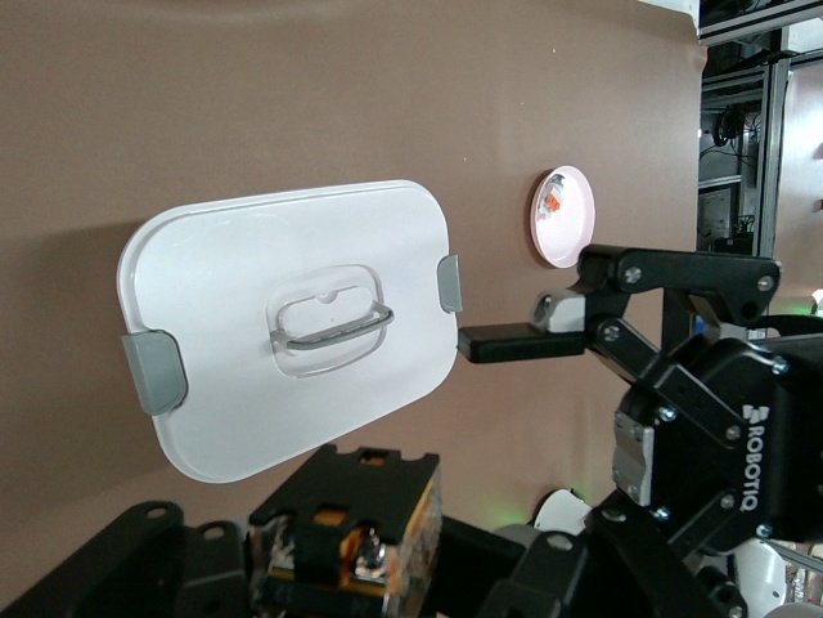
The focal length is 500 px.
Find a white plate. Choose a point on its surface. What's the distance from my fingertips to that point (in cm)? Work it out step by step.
Where the fingertips would meet: at (384, 503), depth ≈ 16.4 cm
White plate: at (563, 200), depth ≈ 91.2 cm
Forward = object depth - fingertip depth = 91.2 - 16.4 = 74.8 cm
Right of the fingertips ≈ 28.2 cm
Down from the fingertips ≈ -27.2 cm
Distance = √(forward² + right² + down²) = √(74.8² + 28.2² + (-27.2)²) = 84.4 cm
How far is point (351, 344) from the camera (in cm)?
49.0
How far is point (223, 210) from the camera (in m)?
0.395
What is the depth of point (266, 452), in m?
0.447
